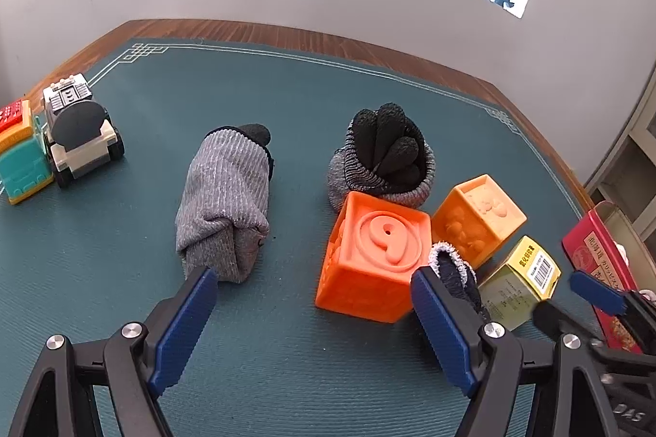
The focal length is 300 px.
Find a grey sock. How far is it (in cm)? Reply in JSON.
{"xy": [221, 223], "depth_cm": 14.4}
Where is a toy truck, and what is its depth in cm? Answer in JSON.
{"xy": [82, 140], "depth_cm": 17.2}
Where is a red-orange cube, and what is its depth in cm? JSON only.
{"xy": [379, 242], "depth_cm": 15.0}
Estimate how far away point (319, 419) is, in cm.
12.1
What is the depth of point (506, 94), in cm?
72.3
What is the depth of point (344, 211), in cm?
16.9
